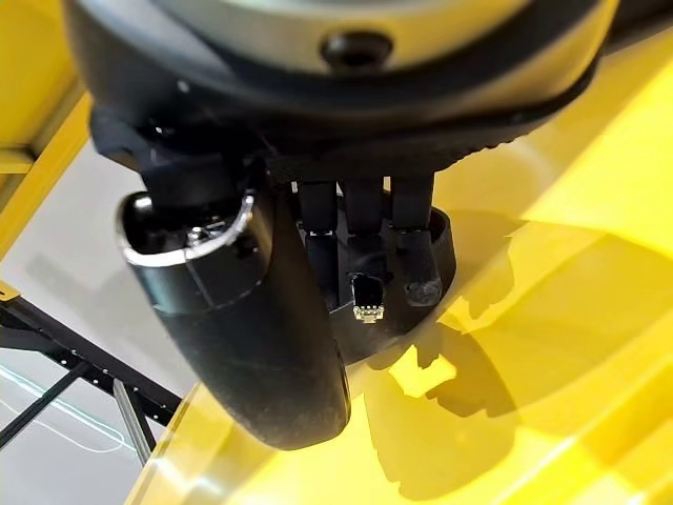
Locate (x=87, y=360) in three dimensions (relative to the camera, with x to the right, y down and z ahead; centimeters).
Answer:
(-42.0, 16.8, 54.0)

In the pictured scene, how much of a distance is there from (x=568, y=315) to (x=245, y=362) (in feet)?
0.35

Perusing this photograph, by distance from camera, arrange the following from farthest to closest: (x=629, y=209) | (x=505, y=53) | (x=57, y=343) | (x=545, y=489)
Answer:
(x=57, y=343) → (x=629, y=209) → (x=545, y=489) → (x=505, y=53)

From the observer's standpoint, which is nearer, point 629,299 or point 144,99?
point 144,99

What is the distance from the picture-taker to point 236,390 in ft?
0.23

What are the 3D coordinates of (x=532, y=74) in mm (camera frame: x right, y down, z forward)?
(31, -29, 49)

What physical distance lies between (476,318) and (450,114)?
4.30 inches

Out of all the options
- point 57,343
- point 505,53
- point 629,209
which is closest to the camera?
point 505,53

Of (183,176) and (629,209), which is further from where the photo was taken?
(629,209)

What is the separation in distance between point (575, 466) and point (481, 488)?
2.7cm

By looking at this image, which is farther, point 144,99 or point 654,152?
point 654,152

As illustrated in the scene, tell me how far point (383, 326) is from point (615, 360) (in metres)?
0.08

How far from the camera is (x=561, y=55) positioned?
4.8 centimetres

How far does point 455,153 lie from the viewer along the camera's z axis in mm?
67

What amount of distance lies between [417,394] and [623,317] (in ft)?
0.26

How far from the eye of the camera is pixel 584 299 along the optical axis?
0.11 metres

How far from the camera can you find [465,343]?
0.14 meters

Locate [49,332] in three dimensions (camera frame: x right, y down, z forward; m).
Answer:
(-0.472, 0.118, 0.525)

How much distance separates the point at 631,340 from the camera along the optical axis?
0.290 feet

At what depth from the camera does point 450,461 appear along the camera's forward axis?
0.353ft

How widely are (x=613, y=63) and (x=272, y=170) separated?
0.23 m

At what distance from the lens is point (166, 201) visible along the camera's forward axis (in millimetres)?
60

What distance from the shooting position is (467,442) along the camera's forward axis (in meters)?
0.11
